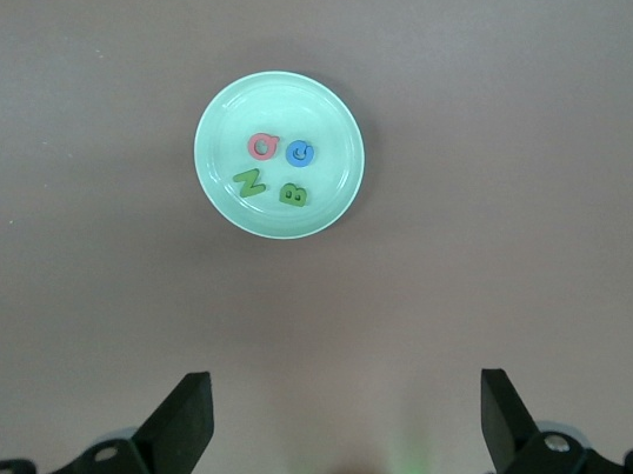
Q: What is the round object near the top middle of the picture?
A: It is a light turquoise plate.
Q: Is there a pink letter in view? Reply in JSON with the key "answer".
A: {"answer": "yes"}
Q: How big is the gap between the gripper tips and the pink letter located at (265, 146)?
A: 429 mm
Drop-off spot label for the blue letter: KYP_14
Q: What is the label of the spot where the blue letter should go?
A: The blue letter should go to the spot labelled KYP_14.
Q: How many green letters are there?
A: There are two green letters.
